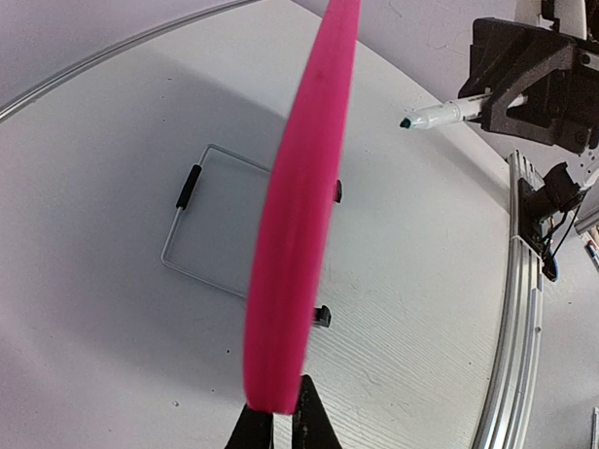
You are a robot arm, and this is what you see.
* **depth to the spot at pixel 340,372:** 30.6 cm
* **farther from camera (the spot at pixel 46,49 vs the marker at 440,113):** the spot at pixel 46,49
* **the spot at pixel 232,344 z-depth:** 28.2 cm
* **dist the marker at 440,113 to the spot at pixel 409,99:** 57.6 cm
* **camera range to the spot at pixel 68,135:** 31.0 cm
